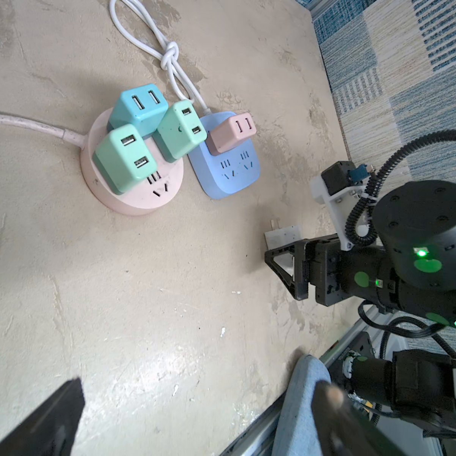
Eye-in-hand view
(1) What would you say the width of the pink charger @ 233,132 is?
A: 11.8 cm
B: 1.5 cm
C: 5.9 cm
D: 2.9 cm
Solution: D
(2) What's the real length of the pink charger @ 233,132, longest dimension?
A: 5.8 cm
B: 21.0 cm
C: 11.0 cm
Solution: A
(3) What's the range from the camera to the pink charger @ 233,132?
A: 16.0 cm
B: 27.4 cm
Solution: B
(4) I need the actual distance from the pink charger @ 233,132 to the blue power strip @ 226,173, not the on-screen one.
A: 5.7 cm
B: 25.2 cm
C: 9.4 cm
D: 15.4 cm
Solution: A
